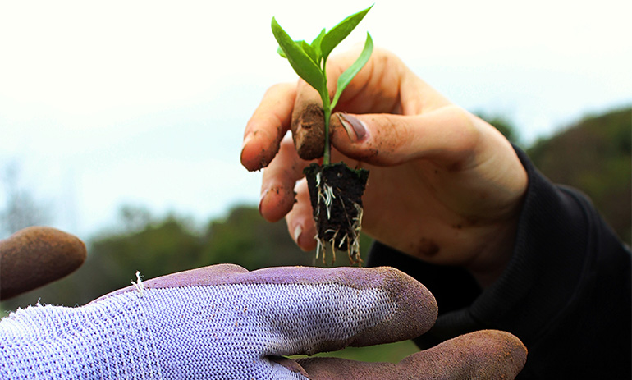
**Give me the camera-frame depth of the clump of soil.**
Approximately 9.9in.

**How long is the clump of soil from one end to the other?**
Approximately 1.6in.

